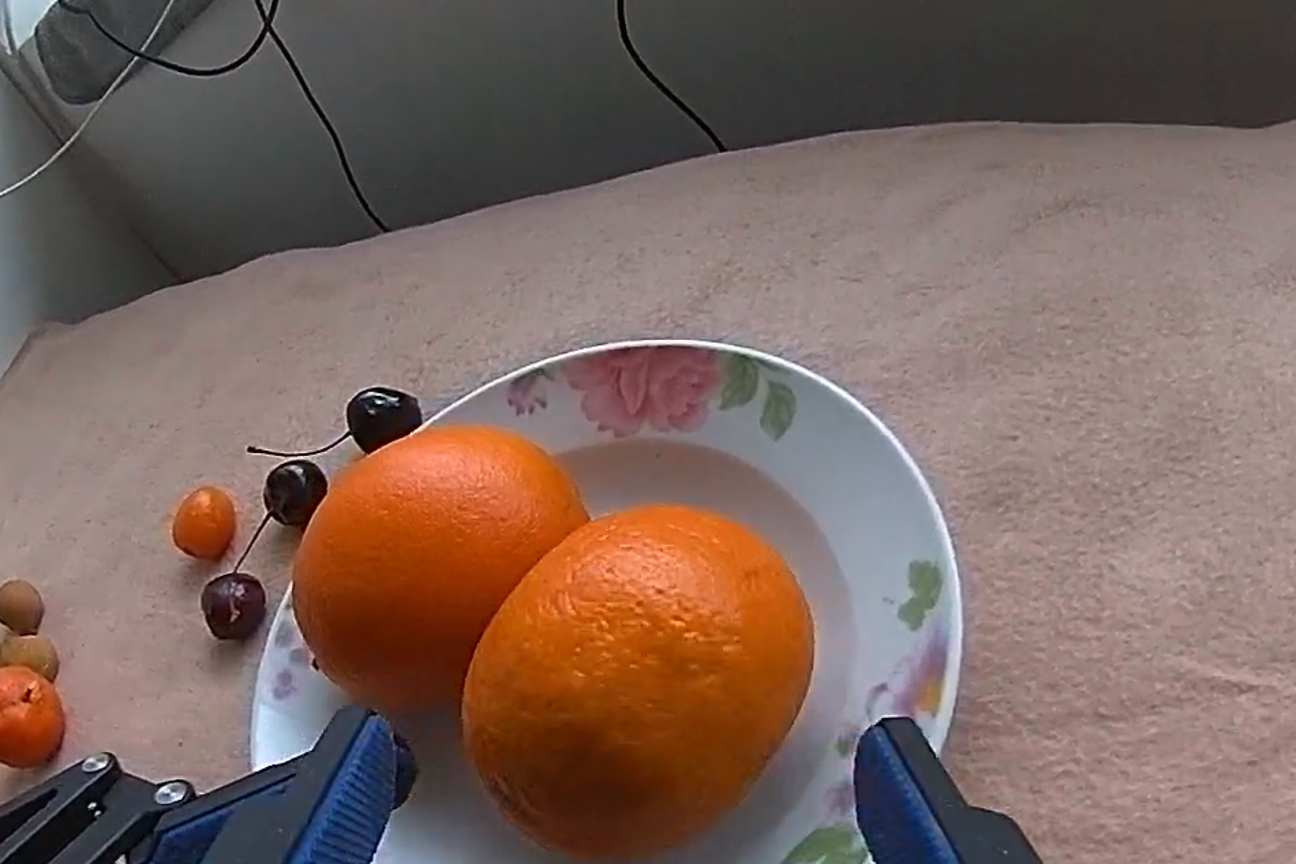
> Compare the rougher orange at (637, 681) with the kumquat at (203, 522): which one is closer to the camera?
The nearer one is the rougher orange.
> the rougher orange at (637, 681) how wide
The rougher orange at (637, 681): about 6.7 centimeters.
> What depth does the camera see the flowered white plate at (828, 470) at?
19.9 centimeters or so.
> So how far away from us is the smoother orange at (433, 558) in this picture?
It's about 17.9 centimeters away.
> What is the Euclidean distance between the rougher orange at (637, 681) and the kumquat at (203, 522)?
It comes to 23.2 centimeters.
